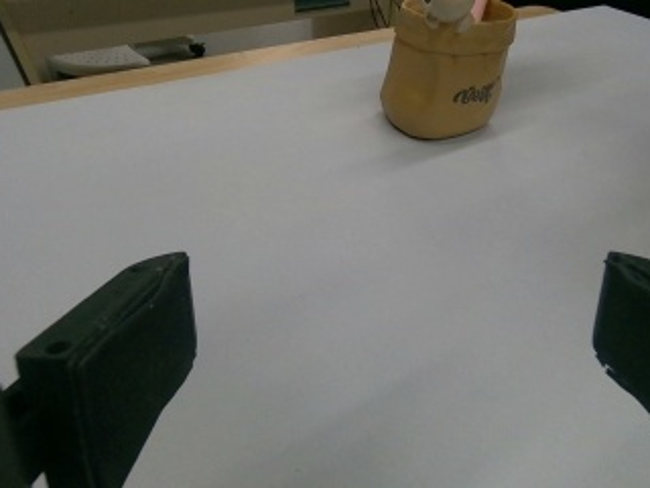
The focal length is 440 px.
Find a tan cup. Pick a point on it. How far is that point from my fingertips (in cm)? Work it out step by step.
Where the fingertips would meet: at (383, 273), depth ≈ 11.4 cm
Tan cup: at (443, 78), depth ≈ 28.0 cm
Ahead = object depth - fingertip depth = 28.0 - 11.4 = 16.6 cm
Right of the fingertips ≈ 5.3 cm
Down from the fingertips ≈ -11.3 cm
Straight-line distance = √(ahead² + right² + down²) = √(16.6² + 5.3² + (-11.3)²) = 20.8 cm
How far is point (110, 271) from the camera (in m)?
0.21
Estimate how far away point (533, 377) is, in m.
0.18
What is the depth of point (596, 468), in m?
0.15
